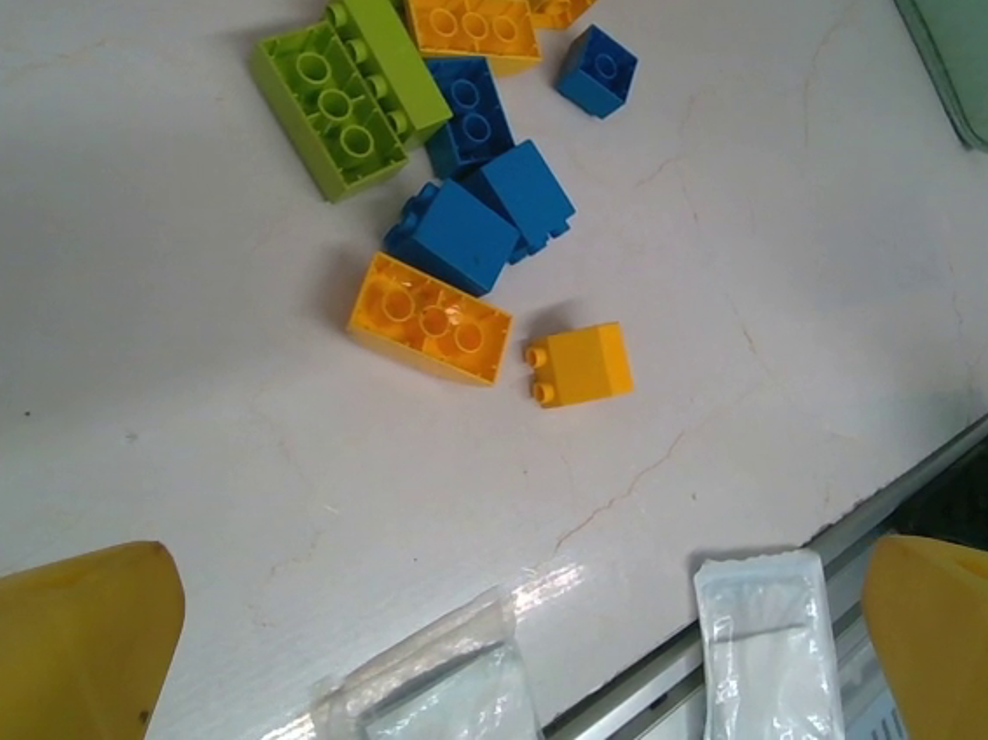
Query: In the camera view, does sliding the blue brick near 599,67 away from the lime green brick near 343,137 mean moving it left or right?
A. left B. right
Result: B
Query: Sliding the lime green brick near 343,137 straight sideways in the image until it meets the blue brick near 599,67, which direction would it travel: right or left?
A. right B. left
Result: A
